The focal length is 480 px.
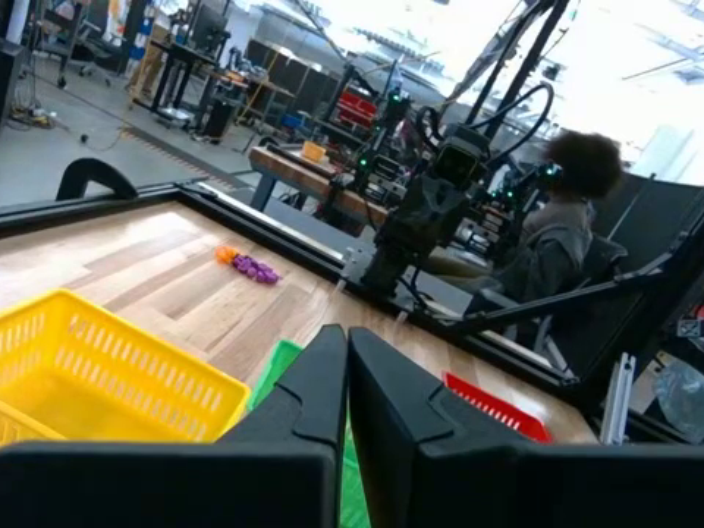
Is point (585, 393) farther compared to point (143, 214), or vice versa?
point (585, 393)

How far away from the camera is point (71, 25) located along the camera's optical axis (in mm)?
5034

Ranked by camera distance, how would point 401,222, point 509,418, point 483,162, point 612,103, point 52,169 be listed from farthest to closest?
1. point 612,103
2. point 52,169
3. point 401,222
4. point 483,162
5. point 509,418

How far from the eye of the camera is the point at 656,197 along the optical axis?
3.893 m

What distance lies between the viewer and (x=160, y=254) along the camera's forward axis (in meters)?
0.563

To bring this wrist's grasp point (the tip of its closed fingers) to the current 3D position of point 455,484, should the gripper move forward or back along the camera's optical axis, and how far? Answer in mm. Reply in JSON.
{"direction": "back", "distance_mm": 60}

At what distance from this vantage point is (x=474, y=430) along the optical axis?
2.47 inches

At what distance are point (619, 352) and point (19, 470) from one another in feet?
2.747

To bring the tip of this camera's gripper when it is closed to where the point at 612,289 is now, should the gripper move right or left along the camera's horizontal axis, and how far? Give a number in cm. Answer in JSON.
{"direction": "right", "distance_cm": 37.6}

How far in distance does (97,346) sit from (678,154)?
18.286ft

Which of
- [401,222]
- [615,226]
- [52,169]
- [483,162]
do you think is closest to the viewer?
[483,162]

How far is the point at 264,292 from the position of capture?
61.0 cm

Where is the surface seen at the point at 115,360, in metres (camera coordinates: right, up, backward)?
(-0.163, -0.066, -0.311)

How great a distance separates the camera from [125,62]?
212.31 inches

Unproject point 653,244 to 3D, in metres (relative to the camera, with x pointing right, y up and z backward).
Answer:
(2.159, 0.143, -3.617)

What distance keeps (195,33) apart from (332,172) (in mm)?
3843

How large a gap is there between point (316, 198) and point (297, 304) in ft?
4.061

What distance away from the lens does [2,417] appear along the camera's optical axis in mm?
211

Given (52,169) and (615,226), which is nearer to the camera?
(52,169)

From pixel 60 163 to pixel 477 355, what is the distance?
3356 mm

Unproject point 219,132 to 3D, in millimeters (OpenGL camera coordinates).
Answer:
(-1533, 1507, -5334)

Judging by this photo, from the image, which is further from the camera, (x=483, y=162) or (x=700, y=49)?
(x=700, y=49)

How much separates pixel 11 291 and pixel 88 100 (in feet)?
18.437

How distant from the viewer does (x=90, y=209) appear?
0.554 meters

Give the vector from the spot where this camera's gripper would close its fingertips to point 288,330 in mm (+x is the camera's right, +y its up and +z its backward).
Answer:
(-75, -57, -437)

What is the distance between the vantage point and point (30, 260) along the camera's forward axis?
1.367 ft

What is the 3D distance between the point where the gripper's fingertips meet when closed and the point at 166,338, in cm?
35.0
